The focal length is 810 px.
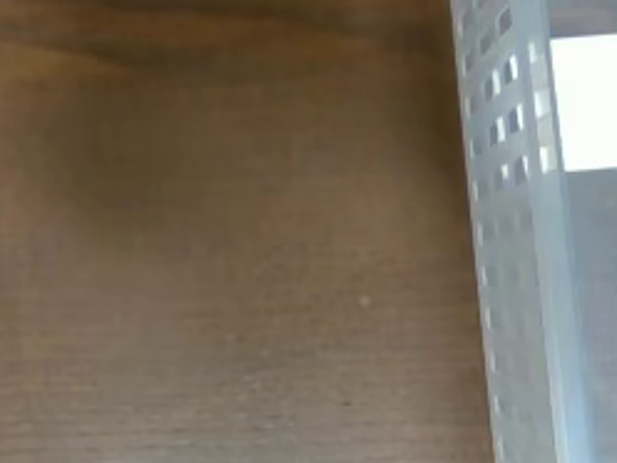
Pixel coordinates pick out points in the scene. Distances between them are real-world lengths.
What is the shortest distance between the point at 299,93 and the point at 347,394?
0.101m

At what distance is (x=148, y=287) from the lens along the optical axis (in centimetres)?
26.1

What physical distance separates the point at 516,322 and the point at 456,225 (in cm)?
5.5

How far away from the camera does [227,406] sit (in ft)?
0.856

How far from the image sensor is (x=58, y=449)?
10.01 inches

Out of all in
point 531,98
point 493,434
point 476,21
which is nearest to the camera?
point 531,98

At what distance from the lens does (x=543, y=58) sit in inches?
7.36

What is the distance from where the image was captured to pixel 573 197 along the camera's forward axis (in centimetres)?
27.8

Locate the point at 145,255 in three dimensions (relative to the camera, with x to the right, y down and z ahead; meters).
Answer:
(-0.053, 0.008, 0.262)

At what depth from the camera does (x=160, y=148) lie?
0.869 ft

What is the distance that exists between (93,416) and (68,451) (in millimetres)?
13

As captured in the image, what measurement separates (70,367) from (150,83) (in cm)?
9.6

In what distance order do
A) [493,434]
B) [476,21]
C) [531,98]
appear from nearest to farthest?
[531,98]
[476,21]
[493,434]

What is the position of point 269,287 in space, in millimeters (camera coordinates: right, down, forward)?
(-13, 18, 265)

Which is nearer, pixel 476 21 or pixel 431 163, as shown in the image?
pixel 476 21

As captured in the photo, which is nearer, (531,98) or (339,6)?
(531,98)

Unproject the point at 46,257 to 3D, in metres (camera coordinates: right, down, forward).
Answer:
(-0.085, 0.008, 0.258)

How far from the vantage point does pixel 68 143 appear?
262 mm

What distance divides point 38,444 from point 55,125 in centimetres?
10.3

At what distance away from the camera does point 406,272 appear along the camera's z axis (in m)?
0.270

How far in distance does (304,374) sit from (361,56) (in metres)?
0.108

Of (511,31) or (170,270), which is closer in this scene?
(511,31)

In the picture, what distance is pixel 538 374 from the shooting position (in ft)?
0.672
